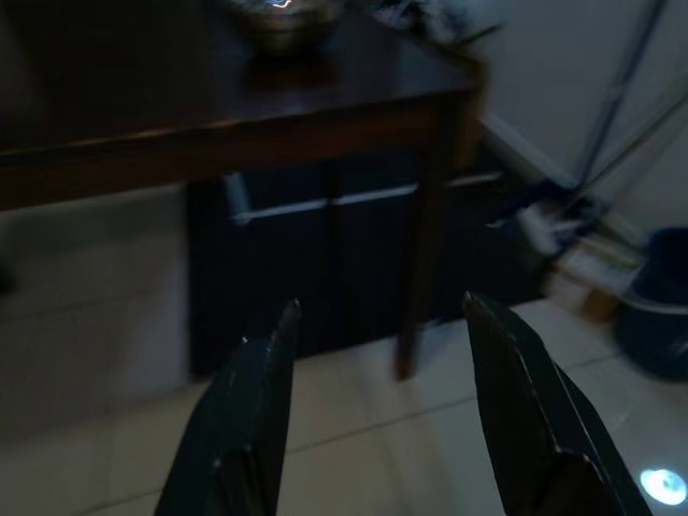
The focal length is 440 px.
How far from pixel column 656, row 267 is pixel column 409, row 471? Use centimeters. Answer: It comes to 64.2 cm.
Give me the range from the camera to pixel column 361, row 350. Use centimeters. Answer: 98.6 cm from the camera.
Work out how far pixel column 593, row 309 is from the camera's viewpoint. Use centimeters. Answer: Roughly 103.2 cm from the viewpoint.
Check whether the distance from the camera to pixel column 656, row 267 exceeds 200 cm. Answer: no
